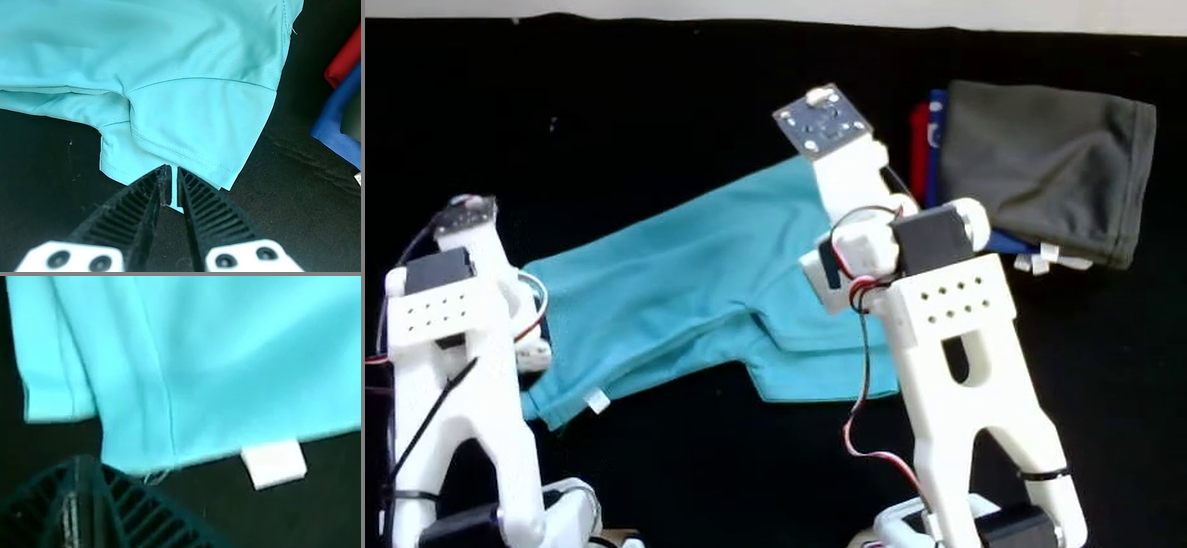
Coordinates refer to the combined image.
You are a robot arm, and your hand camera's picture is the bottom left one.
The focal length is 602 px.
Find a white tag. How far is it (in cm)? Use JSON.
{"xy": [274, 463], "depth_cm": 18.4}
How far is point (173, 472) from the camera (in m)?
0.19
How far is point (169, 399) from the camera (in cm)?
17.2
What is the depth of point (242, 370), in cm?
16.9
